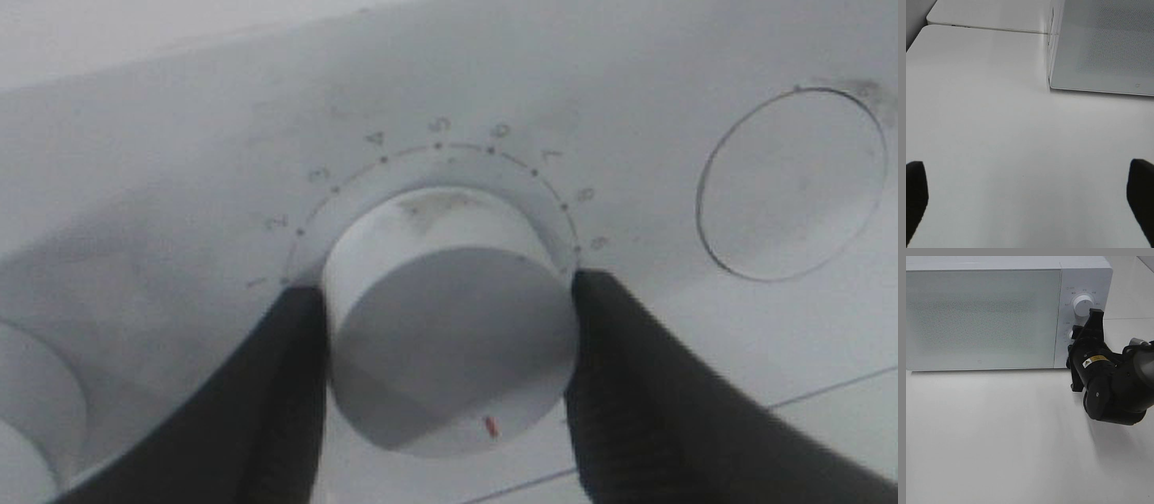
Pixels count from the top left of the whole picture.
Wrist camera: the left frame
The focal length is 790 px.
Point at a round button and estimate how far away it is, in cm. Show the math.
Location: (790, 181)
Endpoints: (711, 257), (869, 113)
Apparent span = sqrt((869 - 711)**2 + (257 - 113)**2) = 214 px
Physical span ~ 3.5 cm
Depth = focal length * physical span / apparent span = 790 * 3.5 / 214 = 12.9 cm
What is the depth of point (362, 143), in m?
0.12
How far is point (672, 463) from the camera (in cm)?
7.4
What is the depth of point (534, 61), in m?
0.12
